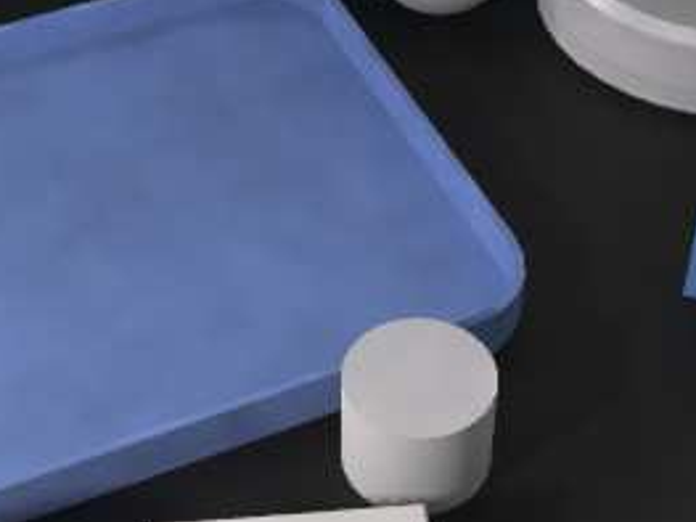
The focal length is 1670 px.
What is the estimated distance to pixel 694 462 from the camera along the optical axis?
1.528 ft

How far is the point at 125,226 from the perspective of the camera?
0.527 meters

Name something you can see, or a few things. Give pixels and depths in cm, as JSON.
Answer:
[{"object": "cylinder", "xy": [416, 414], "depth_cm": 43.5}]

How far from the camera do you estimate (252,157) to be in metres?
0.550

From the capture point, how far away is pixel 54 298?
50.6 cm
